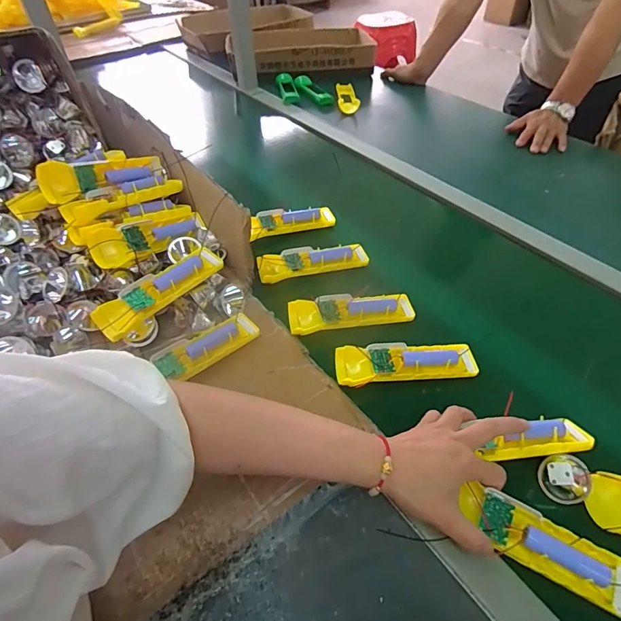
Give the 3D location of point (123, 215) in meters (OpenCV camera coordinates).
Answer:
(-0.234, -0.119, 0.521)

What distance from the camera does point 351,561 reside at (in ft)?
1.158

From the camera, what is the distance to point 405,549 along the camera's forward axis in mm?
356

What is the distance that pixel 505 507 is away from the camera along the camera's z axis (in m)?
0.352

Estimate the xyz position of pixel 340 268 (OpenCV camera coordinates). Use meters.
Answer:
(0.042, -0.061, 0.597)

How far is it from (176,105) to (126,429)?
133.3cm

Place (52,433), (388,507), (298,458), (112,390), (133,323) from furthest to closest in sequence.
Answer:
(133,323) > (388,507) > (298,458) > (112,390) > (52,433)

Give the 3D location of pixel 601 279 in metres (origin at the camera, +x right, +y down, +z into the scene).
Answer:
(0.395, -0.042, 0.564)

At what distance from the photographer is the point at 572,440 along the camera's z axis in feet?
1.295

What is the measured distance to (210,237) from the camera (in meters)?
0.538

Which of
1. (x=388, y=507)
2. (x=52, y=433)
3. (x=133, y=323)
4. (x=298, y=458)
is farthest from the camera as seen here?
(x=133, y=323)

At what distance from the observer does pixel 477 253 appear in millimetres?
650

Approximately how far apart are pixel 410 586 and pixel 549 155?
0.785m

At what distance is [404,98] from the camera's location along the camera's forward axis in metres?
1.058

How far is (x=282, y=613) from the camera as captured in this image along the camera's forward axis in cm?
32.9

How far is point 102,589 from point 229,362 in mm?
233

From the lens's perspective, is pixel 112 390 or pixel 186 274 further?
pixel 186 274

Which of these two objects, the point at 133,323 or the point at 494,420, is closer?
the point at 494,420

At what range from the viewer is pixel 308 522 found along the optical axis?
0.373 meters

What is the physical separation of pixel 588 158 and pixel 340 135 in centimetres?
48.9

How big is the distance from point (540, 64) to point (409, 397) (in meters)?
1.076

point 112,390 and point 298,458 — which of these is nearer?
point 112,390

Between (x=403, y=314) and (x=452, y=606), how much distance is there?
30.2cm
